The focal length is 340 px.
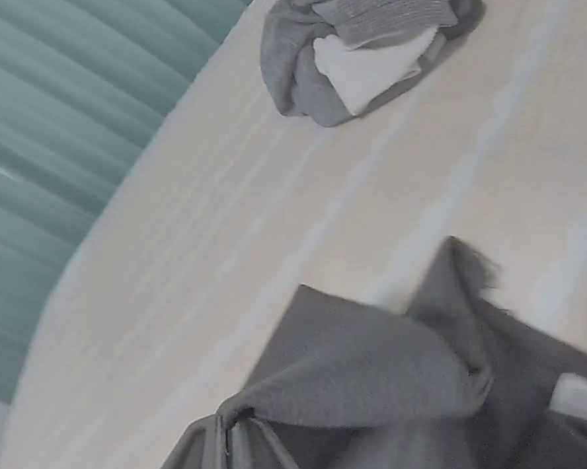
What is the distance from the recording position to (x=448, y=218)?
7.57 inches

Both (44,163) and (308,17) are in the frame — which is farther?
(44,163)

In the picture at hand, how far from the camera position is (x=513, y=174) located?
0.17 metres

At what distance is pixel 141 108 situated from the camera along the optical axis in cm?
126.0

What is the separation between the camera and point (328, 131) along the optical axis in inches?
12.51

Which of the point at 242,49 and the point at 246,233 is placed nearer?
the point at 246,233

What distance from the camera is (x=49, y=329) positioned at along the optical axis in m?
0.89

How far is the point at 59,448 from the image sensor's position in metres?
0.40

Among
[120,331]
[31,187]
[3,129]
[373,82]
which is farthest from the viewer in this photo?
[31,187]

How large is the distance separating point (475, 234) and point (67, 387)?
66.5 centimetres

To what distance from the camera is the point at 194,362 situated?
287mm

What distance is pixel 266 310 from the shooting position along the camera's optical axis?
258 mm

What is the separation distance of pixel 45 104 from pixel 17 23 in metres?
0.35

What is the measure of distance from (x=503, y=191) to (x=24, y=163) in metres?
1.59

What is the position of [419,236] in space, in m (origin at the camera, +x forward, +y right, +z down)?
(0.200, 0.074, 0.001)

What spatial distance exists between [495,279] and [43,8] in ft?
5.02

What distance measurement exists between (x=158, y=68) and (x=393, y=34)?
1.26 meters

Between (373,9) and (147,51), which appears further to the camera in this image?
(147,51)

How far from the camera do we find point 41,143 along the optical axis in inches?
44.80

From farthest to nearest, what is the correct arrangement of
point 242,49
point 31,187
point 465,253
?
point 31,187 → point 242,49 → point 465,253

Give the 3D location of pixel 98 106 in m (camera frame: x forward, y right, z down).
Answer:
(1.180, -0.766, -0.530)

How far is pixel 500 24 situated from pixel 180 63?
4.299ft

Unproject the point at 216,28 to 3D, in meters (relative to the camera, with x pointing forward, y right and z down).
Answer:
(1.255, -0.284, -0.848)
